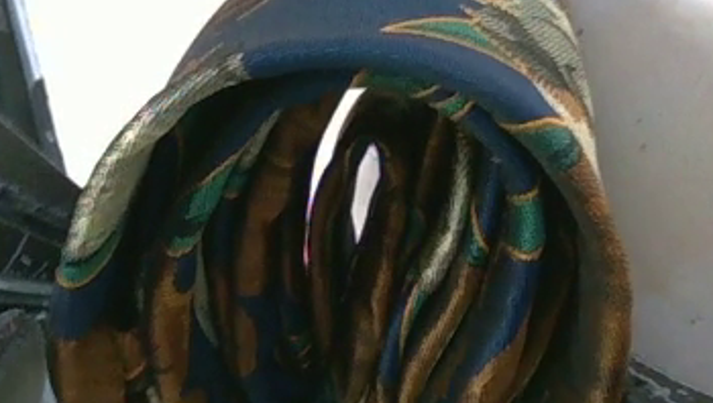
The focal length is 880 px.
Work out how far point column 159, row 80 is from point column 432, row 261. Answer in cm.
~15.8 centimetres
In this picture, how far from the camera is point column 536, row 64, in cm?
Estimated at 9.7 centimetres.
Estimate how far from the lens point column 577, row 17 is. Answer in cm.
Maybe 14.8 centimetres.
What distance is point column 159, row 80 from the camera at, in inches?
Roughly 10.4 inches.
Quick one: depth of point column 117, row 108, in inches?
Roughly 11.3 inches.
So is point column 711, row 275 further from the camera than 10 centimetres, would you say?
Yes.
